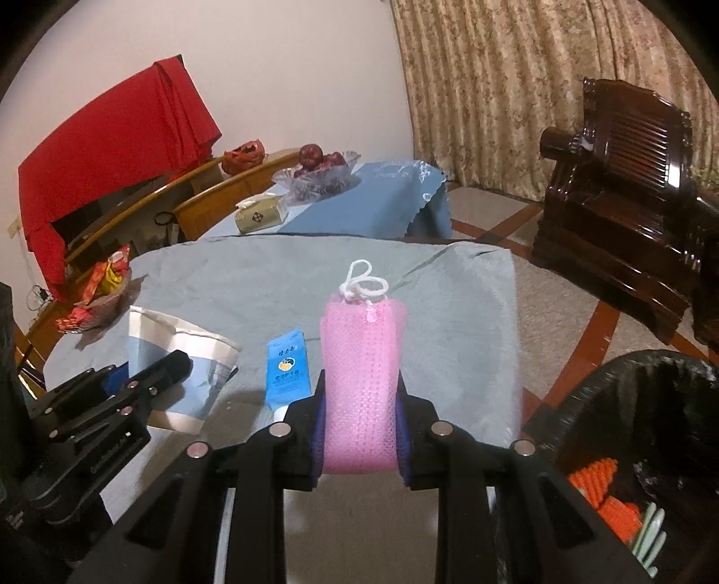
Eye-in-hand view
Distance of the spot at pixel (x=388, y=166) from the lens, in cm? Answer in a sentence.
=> The depth at the spot at pixel (x=388, y=166) is 85.6 cm.
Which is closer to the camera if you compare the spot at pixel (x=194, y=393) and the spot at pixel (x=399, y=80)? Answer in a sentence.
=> From the camera's viewpoint, the closer of the spot at pixel (x=194, y=393) and the spot at pixel (x=399, y=80) is the spot at pixel (x=194, y=393).
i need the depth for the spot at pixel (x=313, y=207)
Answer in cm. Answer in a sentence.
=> The depth of the spot at pixel (x=313, y=207) is 66.5 cm.
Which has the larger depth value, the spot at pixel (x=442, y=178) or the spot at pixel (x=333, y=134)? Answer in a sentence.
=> Of the spot at pixel (x=442, y=178) and the spot at pixel (x=333, y=134), the more distant from the viewpoint is the spot at pixel (x=333, y=134).
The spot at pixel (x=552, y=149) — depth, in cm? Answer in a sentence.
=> Judging by eye, the spot at pixel (x=552, y=149) is 74.3 cm from the camera.
